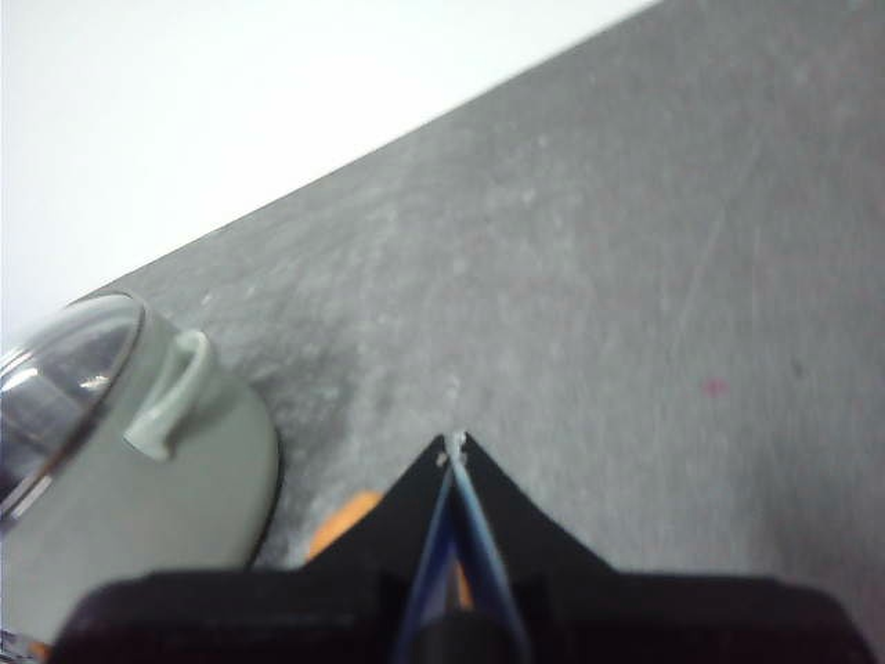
remaining TCP advance to the pot at column 154, row 500 (inches) = 5.8
the pot at column 154, row 500 side relative to gripper (left/right) = left
